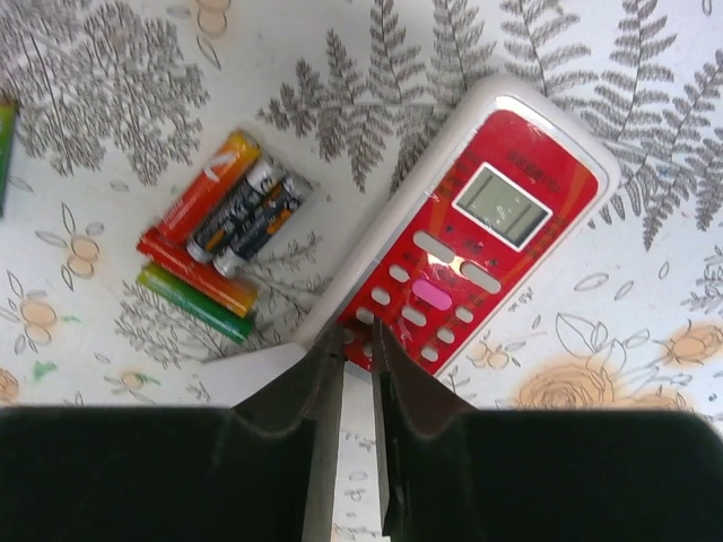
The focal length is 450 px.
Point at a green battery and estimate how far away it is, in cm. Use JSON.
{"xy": [154, 277], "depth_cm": 15.1}
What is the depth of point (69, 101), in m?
0.135
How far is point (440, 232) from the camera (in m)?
0.137
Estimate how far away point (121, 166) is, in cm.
14.4
